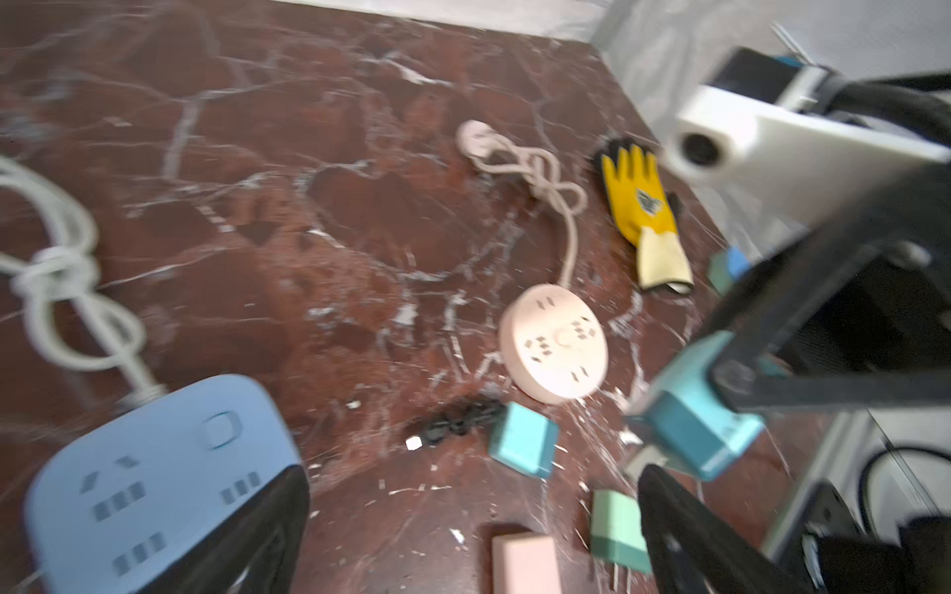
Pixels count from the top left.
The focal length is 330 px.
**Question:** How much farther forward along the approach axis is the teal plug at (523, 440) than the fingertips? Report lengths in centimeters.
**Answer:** About 11.7 centimeters.

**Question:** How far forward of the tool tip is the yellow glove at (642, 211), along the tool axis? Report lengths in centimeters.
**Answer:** About 37.4 centimeters.

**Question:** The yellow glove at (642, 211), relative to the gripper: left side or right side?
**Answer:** Right.

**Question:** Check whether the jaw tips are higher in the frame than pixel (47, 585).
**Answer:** Yes.

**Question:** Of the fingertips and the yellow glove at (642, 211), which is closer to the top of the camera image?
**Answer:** The yellow glove at (642, 211).

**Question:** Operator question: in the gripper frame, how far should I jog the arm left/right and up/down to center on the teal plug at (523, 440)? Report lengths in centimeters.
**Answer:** 3.9 centimeters right, 11.8 centimeters down.

